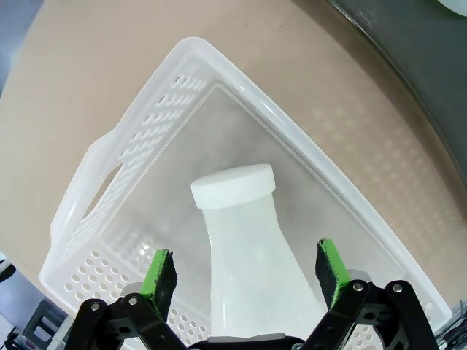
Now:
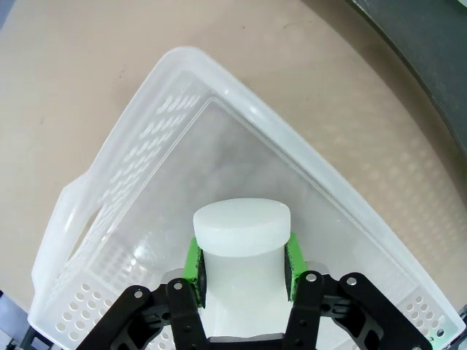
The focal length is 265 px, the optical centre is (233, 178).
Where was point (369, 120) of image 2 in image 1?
[354, 108]
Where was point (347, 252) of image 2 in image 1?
[336, 231]
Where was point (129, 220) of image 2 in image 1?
[140, 190]
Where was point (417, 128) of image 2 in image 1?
[400, 118]
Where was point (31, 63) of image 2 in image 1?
[60, 49]
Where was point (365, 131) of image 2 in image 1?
[351, 118]
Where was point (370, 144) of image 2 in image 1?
[355, 129]
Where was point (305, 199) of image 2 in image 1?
[296, 177]
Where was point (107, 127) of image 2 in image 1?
[126, 107]
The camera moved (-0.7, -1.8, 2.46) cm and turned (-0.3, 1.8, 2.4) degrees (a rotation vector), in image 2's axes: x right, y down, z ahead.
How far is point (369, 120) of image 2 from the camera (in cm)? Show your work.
In image 1: (354, 108)
Lens distortion: too large to triangulate
Estimated depth ≈ 15.0 cm
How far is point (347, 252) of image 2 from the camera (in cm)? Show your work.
In image 1: (336, 231)
Lens distortion: too large to triangulate
Estimated depth ≈ 18.8 cm
